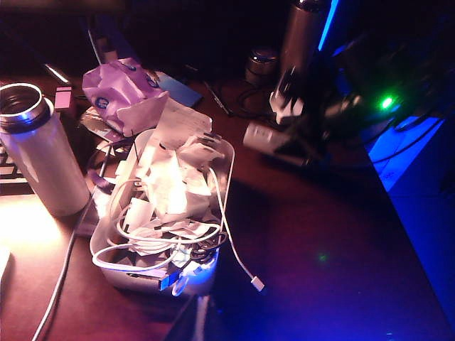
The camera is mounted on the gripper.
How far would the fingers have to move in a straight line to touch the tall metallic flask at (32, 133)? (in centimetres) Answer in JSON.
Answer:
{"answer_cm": 34.9}
